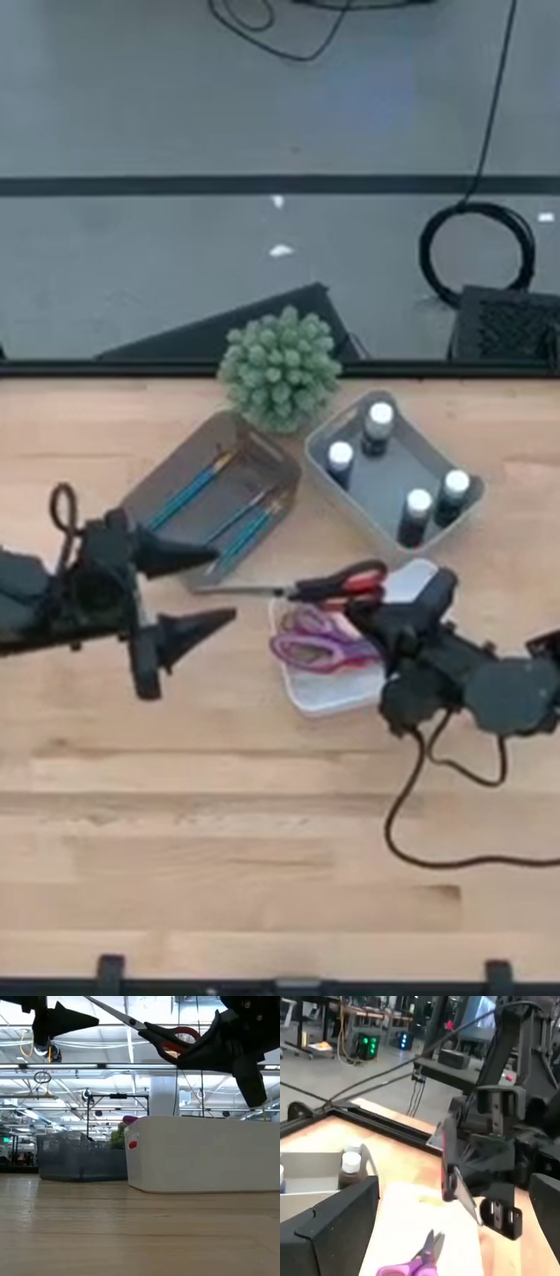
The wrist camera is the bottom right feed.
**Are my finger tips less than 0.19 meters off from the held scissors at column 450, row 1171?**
yes

